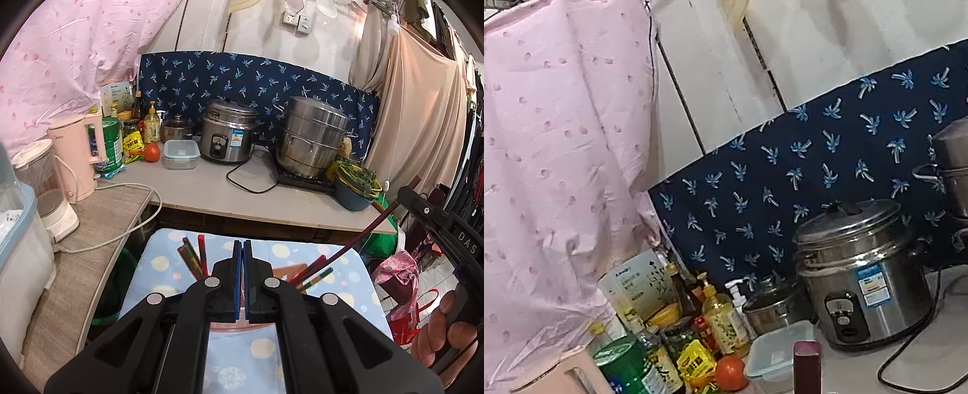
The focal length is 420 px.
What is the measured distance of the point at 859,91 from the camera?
93.6 centimetres

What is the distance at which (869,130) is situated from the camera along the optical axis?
3.098 feet

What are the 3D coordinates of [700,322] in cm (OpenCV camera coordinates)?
(-7.0, 30.9, 103.0)

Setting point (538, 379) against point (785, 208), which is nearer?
point (538, 379)

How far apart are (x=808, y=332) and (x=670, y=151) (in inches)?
29.76

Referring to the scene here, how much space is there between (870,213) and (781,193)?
0.355 m

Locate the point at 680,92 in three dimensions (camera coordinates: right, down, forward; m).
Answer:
(-0.147, -0.328, 1.292)

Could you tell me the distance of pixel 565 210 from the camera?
103.5 centimetres

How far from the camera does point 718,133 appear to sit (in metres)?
1.258

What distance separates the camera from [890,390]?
59.0 centimetres

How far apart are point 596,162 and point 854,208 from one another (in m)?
0.671

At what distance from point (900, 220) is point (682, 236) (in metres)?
0.687

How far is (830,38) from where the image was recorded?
1060mm

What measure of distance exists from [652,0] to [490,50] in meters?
0.538

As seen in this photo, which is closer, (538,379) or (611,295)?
(538,379)

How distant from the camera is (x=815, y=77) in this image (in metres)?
1.096

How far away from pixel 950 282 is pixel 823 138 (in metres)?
0.462

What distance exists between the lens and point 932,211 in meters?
0.924

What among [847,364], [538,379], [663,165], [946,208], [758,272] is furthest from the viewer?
[663,165]

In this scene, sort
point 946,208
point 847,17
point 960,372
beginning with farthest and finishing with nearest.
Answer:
point 847,17
point 946,208
point 960,372

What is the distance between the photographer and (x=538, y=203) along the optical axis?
982 mm

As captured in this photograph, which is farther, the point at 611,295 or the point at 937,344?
the point at 611,295

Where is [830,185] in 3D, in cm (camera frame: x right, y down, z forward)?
(25.2, -3.0, 102.1)
